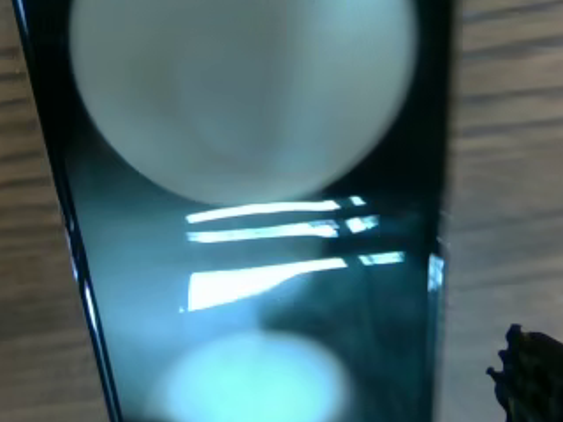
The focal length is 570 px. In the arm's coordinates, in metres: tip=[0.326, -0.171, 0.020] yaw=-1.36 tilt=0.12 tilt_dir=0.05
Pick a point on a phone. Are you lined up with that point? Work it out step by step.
Phone: pixel (263, 291)
Where the gripper would land: (232, 290)
Offset right in the image ≈ 0.006 m
Offset up in the image ≈ 0.000 m
Image right, in the arm's axes = (cos(yaw), sin(yaw)) = (cos(-1.36), sin(-1.36)) = (0.209, -0.978)
Image up, in the arm's axes = (-sin(yaw), cos(yaw)) = (0.978, 0.209)
Move = offset right * image right + offset up * image up = 0.006 * (0.209, -0.978) + 0.000 * (0.978, 0.209) = (0.001, -0.006) m
Target = tip + move = (0.326, -0.171) + (0.001, -0.006) = (0.327, -0.177) m
Length of the move = sqrt(0.001^2 + (-0.006)^2) = 0.006 m
Lined up (within 0.02 m)? 0.006 < 0.02, so yes
